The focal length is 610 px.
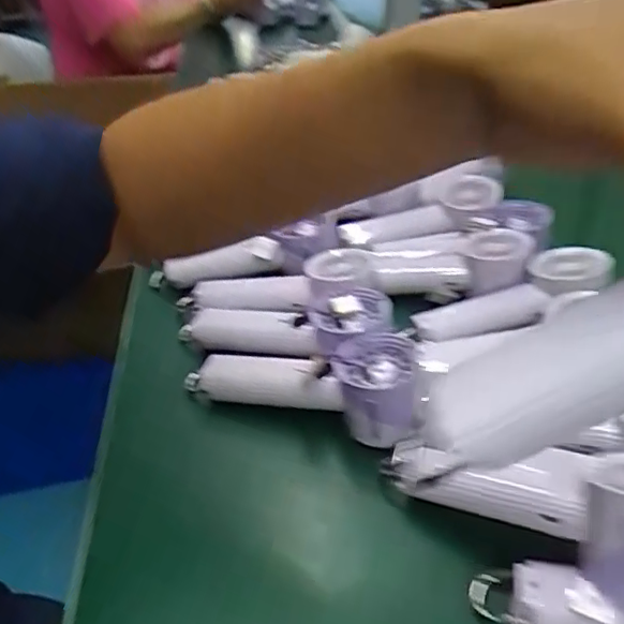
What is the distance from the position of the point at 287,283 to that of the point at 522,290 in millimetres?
208

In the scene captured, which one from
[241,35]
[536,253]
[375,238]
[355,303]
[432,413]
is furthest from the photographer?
[241,35]

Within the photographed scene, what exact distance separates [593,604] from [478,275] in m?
0.31

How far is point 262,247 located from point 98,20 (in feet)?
2.84

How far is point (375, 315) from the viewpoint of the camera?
0.50 metres

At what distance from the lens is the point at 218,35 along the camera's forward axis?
1.32 metres

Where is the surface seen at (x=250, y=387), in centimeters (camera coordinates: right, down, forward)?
(-4.9, 6.1, 48.9)

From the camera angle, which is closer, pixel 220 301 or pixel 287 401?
pixel 287 401

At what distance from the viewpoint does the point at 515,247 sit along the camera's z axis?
56.7 cm

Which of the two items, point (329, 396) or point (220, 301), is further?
point (220, 301)

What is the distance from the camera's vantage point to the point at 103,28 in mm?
1200

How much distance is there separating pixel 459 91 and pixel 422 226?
1.502ft

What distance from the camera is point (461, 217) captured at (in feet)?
2.12

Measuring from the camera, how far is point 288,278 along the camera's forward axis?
573 mm

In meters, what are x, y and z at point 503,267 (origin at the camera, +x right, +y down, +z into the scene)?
(0.174, -0.040, 0.555)

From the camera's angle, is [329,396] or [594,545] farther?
[329,396]

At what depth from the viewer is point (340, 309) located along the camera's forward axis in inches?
20.23

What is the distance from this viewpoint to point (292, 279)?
569 mm

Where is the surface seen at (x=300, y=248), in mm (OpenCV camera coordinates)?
(-11, -63, 602)

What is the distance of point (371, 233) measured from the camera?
0.70 m

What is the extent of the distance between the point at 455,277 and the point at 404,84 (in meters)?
0.37

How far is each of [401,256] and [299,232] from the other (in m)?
0.11

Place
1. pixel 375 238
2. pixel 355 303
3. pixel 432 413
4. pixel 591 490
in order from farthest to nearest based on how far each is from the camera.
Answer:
pixel 375 238 > pixel 355 303 > pixel 432 413 > pixel 591 490
